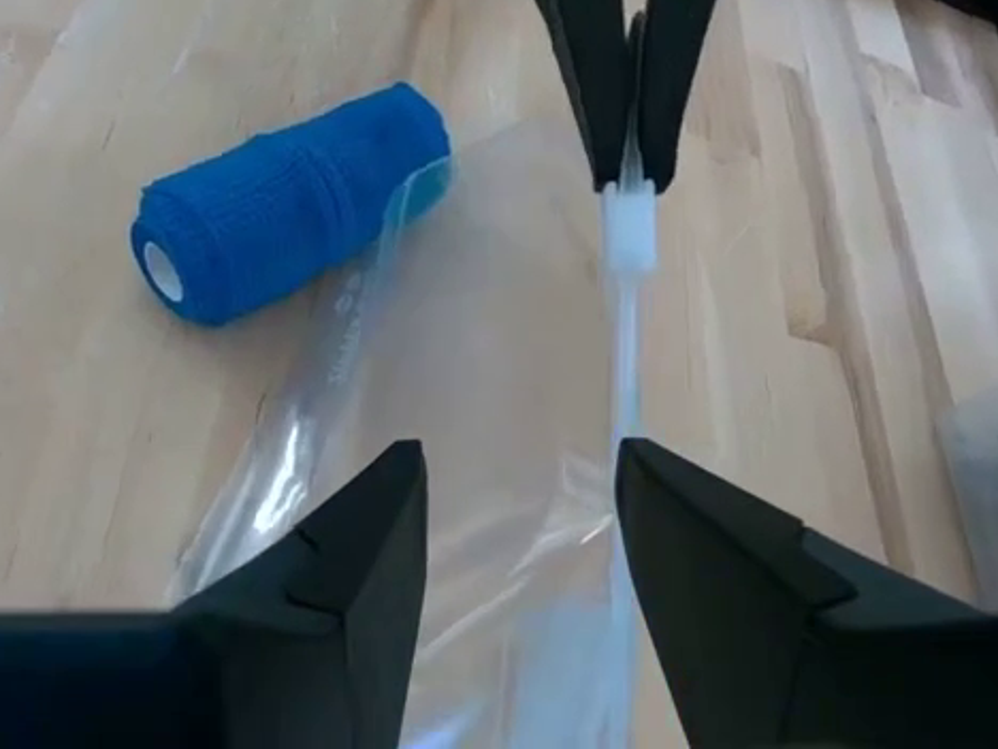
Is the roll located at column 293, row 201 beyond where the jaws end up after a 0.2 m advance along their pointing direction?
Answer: no
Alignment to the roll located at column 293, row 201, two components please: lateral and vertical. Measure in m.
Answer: left by 0.06 m, up by 0.03 m
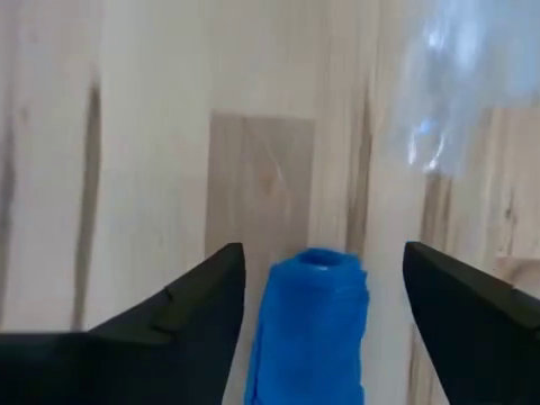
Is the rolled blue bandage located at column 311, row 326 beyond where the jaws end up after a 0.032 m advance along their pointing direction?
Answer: no
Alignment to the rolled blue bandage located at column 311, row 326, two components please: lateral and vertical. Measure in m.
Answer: left by 0.00 m, down by 0.04 m
